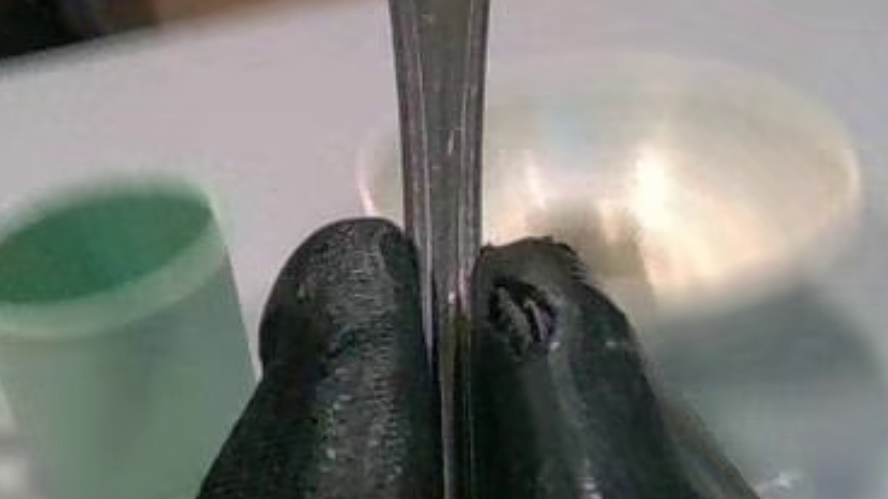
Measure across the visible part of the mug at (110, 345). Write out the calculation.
Physical span ≈ 8.0 cm
Endpoints: (15, 423), (225, 253)
Span in the image = sqrt((225 - 15)^2 + (423 - 253)^2) = 270 px
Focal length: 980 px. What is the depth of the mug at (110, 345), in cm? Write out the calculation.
Distance from the camera = focal length * physical span / span in the image = 980 * 8.0 / 270 = 29.0 cm
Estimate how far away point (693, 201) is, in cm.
37.4
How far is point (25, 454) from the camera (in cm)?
33.9
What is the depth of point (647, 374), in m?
0.071
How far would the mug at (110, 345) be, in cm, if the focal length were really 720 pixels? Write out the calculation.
Distance from the camera = focal length * physical span / span in the image = 720 * 8.0 / 270 = 21.3 cm
